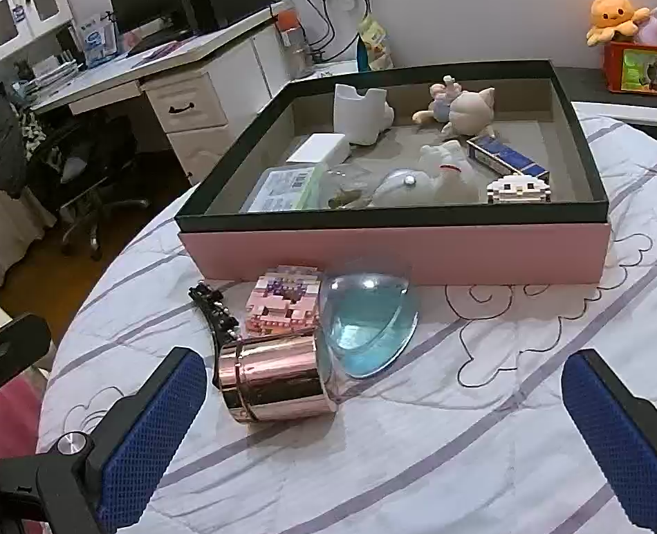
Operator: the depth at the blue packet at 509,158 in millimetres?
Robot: About 297 millimetres from the camera.
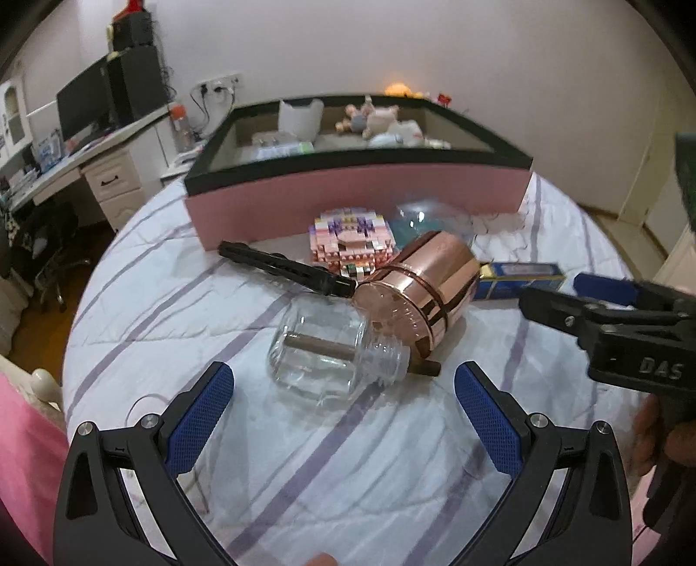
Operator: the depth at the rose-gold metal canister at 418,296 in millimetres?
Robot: About 101 millimetres from the camera.
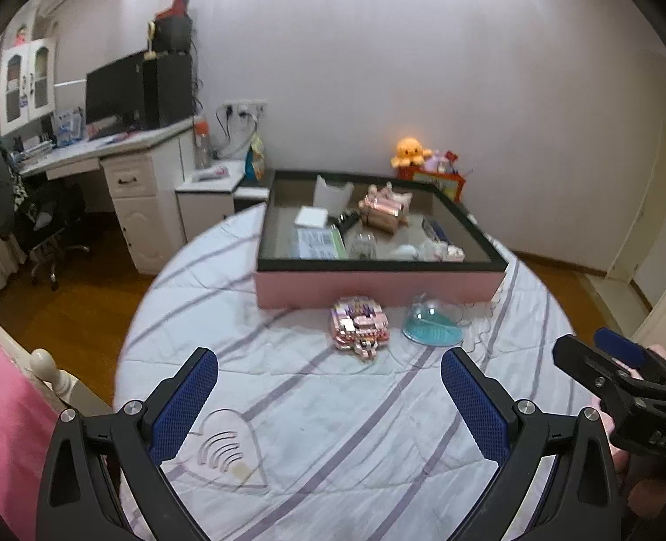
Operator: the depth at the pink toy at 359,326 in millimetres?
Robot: About 230 millimetres from the camera.
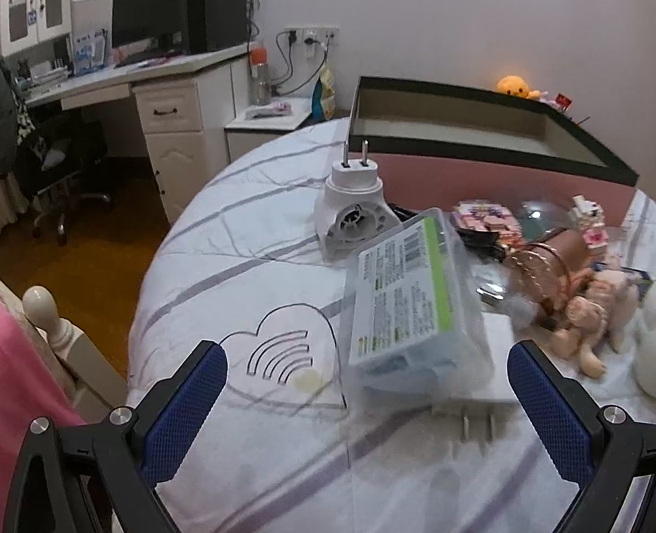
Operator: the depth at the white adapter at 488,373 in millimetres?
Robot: About 123 millimetres from the camera.
